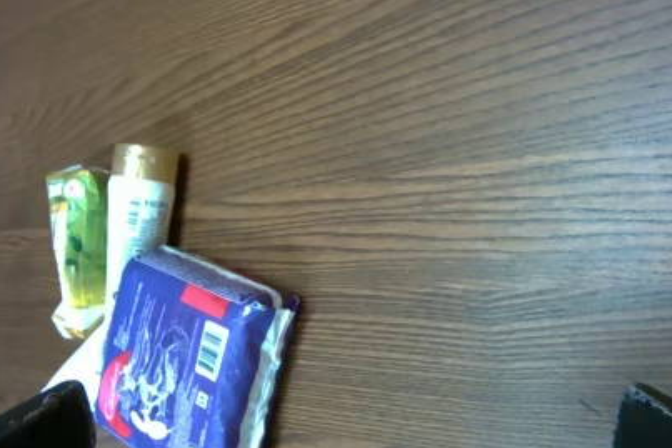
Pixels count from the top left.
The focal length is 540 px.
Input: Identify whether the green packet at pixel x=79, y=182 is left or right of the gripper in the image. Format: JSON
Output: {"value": "left"}
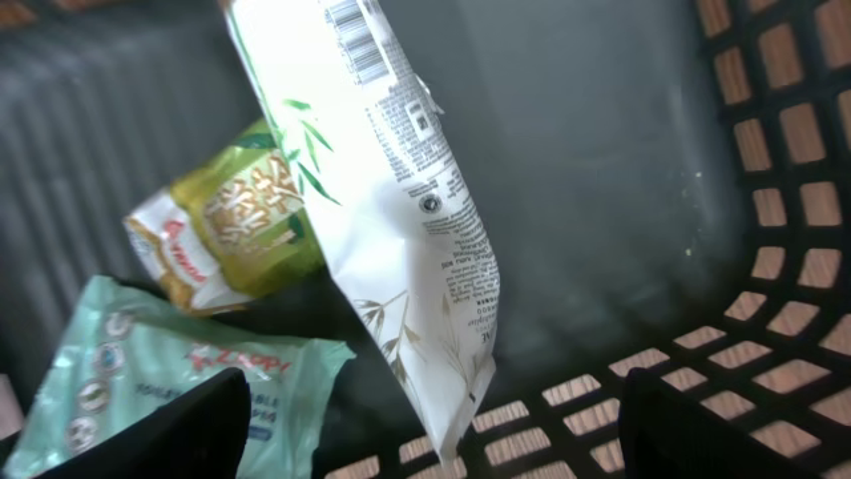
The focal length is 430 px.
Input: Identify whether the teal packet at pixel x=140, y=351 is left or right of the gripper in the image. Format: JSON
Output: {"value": "left"}
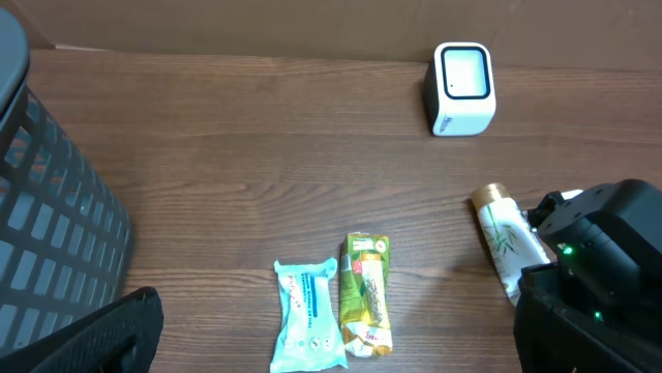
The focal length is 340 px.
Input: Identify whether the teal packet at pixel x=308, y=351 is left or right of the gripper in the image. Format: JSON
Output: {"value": "left"}
